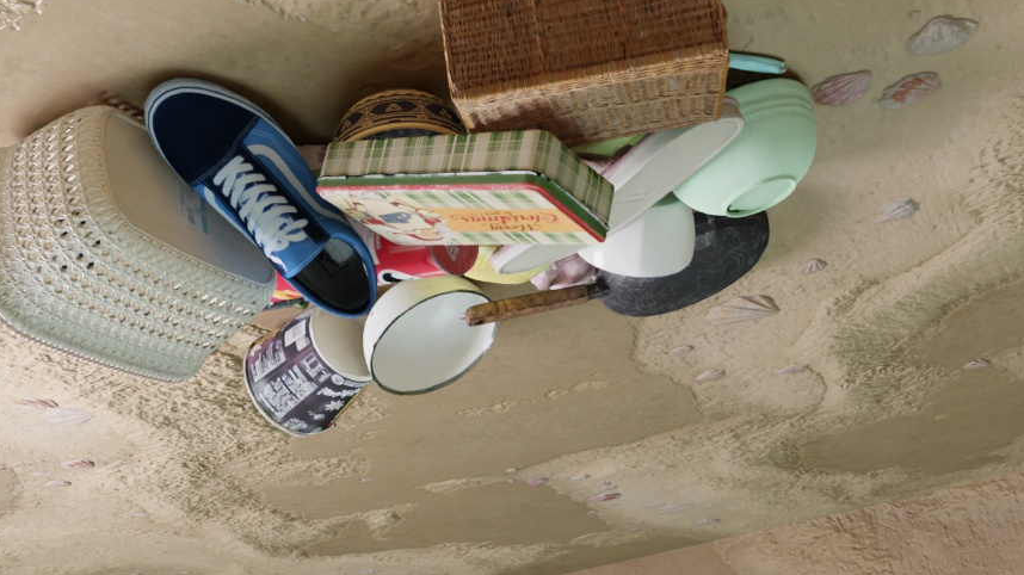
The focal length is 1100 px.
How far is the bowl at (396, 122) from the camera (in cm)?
89.3
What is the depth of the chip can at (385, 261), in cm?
100.6
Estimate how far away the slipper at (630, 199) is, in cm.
92.2
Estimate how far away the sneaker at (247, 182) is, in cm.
86.0
